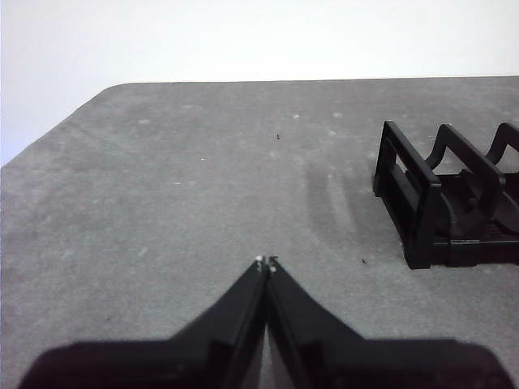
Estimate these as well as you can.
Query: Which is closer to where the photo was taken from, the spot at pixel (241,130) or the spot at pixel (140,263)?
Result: the spot at pixel (140,263)
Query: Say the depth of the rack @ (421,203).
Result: ~272 mm
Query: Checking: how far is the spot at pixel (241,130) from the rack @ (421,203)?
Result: ~323 mm
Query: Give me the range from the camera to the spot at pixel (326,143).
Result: ~496 mm
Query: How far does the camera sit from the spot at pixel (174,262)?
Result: ~306 mm
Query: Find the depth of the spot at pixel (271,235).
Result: ~335 mm
